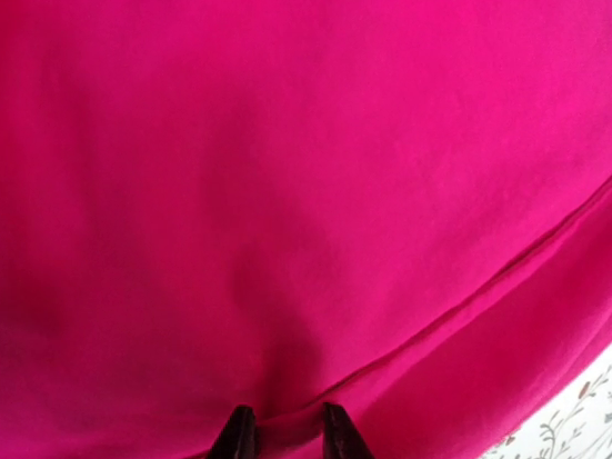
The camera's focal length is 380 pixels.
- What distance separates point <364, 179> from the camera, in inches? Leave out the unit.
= 3.5
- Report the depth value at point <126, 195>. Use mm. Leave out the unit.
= 78
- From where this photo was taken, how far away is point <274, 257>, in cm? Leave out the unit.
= 8.9
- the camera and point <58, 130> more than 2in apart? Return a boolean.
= true
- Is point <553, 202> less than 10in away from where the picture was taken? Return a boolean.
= true
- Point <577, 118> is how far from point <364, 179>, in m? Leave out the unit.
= 0.081
